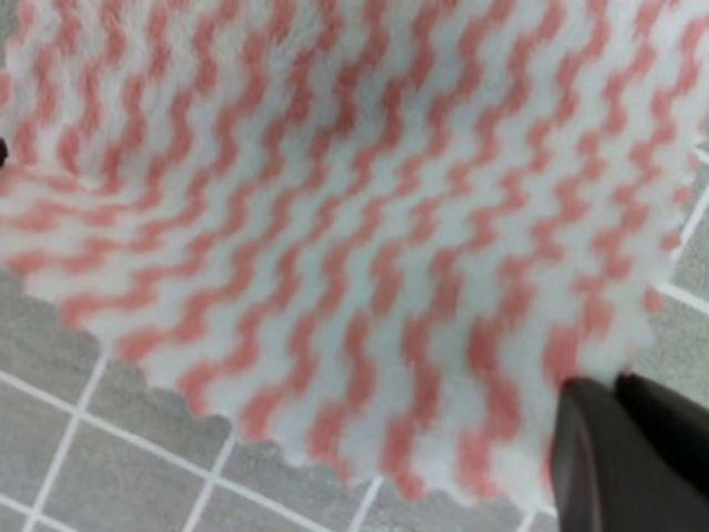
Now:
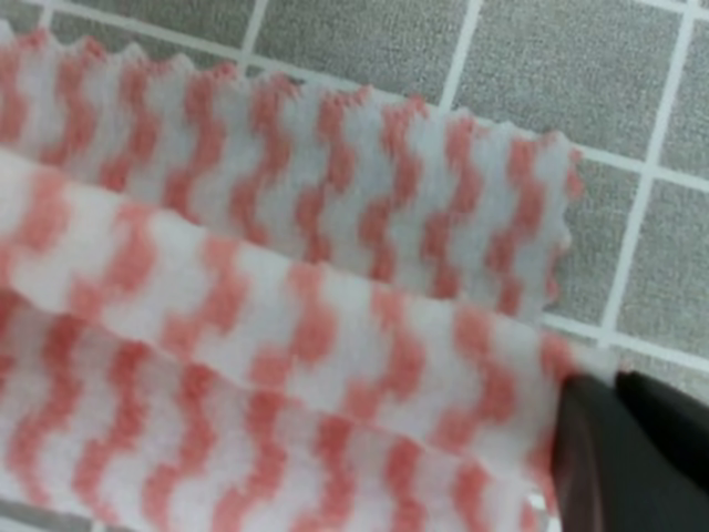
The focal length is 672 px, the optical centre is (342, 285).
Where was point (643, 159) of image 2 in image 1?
out of view
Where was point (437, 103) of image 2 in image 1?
out of view
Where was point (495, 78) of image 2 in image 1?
out of view
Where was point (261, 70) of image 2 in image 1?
out of view
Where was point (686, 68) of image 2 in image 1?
out of view
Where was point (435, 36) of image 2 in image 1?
out of view
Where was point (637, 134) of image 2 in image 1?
out of view
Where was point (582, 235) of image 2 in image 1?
out of view
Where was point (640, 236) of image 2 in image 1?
out of view
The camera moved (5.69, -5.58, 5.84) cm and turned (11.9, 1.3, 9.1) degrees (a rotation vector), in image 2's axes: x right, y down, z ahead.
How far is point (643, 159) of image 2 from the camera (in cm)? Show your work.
In image 1: out of view, so can't triangulate
Depth by eye ≈ 15.4 cm
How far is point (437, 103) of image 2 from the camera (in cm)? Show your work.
In image 1: out of view, so can't triangulate
Depth by eye ≈ 15.5 cm
